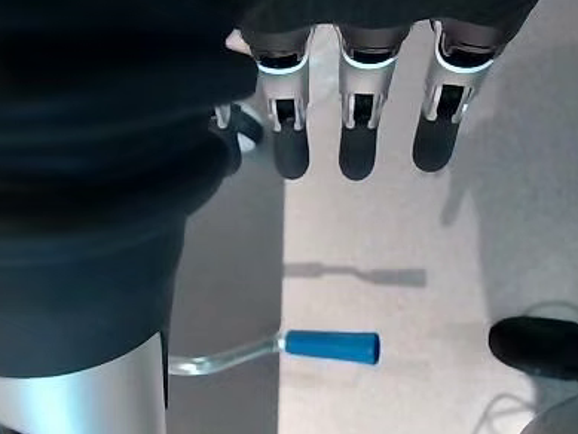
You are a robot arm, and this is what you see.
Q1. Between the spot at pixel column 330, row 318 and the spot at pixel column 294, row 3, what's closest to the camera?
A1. The spot at pixel column 294, row 3

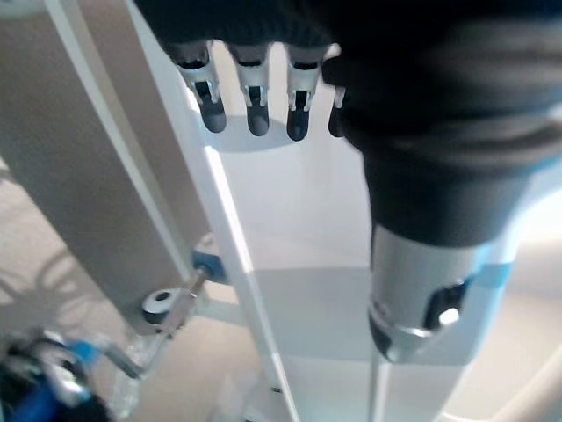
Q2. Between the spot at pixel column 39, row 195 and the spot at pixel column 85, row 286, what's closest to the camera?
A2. The spot at pixel column 39, row 195

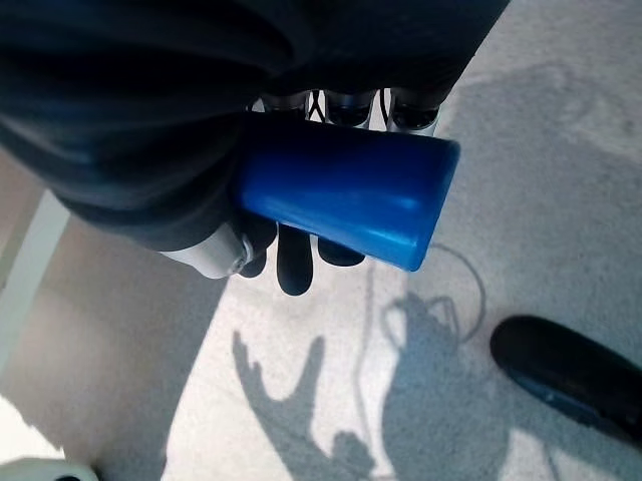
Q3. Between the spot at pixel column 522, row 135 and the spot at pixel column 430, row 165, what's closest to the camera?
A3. The spot at pixel column 430, row 165

